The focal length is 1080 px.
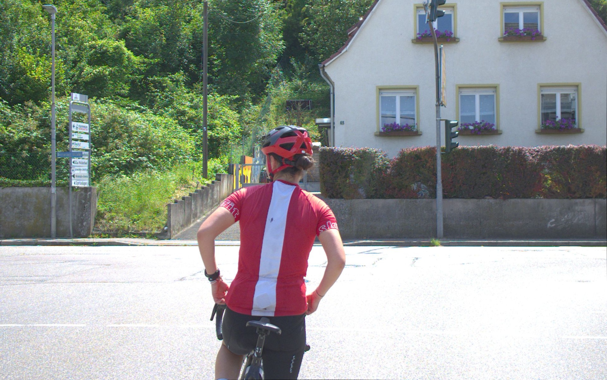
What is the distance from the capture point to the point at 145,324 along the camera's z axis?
10.9 meters

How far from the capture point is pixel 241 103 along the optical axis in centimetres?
5163

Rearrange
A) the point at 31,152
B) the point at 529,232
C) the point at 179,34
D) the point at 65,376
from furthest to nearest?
the point at 179,34 > the point at 31,152 > the point at 529,232 > the point at 65,376

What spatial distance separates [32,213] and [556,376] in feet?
81.9

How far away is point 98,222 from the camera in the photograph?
3083 centimetres

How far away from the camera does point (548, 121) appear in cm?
3454

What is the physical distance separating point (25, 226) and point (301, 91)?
31047 mm

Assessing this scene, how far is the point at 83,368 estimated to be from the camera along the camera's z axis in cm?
855

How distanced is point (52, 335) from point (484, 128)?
84.2 ft

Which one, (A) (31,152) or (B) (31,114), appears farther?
(B) (31,114)

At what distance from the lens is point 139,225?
101 ft

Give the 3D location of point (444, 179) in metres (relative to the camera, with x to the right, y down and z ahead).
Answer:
(3.89, -0.18, 29.43)

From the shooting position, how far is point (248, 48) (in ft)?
180

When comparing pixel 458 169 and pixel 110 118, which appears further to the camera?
pixel 110 118

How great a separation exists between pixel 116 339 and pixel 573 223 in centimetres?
2116

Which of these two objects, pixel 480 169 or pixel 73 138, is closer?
pixel 480 169

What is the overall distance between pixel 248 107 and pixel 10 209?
23241mm

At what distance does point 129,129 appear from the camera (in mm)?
35307

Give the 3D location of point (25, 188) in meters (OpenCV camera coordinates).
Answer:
(-7.97, 0.06, 31.27)

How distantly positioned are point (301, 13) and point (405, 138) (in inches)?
1201

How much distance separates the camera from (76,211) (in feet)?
102

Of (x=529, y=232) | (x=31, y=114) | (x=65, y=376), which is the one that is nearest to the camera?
(x=65, y=376)

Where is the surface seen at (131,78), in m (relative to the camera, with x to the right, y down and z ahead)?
(-7.01, -4.40, 44.70)
